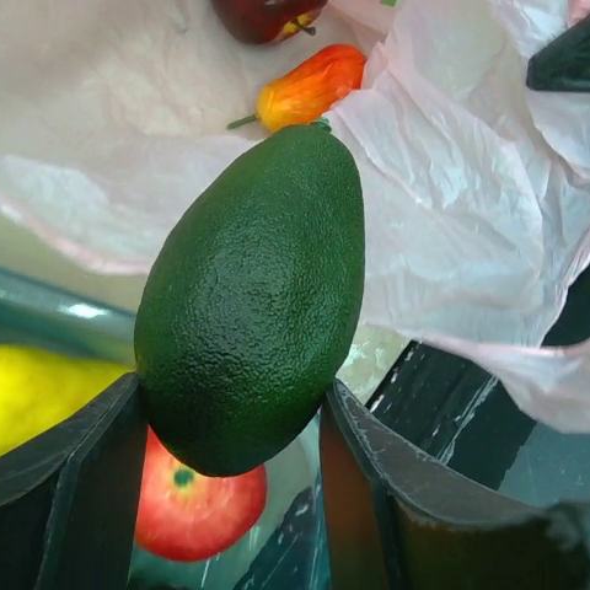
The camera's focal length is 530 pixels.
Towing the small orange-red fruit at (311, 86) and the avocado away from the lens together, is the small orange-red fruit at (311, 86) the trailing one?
no

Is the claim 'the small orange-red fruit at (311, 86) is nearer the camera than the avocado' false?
yes

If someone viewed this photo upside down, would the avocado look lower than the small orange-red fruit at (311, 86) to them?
no

